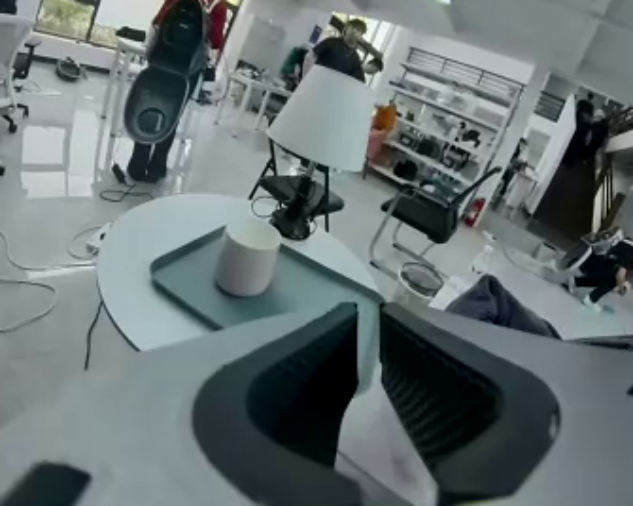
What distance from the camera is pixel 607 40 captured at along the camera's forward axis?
1.518 meters

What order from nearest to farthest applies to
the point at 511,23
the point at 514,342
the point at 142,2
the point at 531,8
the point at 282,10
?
the point at 514,342 < the point at 531,8 < the point at 511,23 < the point at 142,2 < the point at 282,10

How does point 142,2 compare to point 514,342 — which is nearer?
point 514,342

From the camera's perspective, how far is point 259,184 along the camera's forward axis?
5.047ft

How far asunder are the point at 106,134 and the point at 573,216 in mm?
6575

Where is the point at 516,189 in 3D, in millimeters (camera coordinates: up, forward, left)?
(917, 4080, -3413)

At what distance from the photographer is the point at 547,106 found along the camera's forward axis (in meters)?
3.287

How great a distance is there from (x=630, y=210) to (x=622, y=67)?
2.851m

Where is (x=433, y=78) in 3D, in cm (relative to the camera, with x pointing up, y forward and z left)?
(268.6, 362.5, -181.3)

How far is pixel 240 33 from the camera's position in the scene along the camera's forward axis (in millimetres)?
3970

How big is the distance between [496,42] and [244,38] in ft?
13.709

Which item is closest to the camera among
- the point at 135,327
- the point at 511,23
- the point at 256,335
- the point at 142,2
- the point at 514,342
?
the point at 514,342

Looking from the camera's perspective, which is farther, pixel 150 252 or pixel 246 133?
pixel 246 133

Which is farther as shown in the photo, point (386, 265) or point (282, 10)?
point (282, 10)

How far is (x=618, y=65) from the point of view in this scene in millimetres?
1744

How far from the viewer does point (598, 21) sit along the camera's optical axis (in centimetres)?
126.2

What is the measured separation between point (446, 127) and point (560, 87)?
230.5 cm

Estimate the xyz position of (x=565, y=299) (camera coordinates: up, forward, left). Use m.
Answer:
(-0.698, 2.532, -2.664)

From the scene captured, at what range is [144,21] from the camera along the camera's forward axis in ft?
10.324

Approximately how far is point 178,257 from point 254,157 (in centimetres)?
280.7

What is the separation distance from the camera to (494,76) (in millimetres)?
3246

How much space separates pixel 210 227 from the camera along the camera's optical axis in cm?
54.9

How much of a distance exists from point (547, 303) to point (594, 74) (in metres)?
3.168
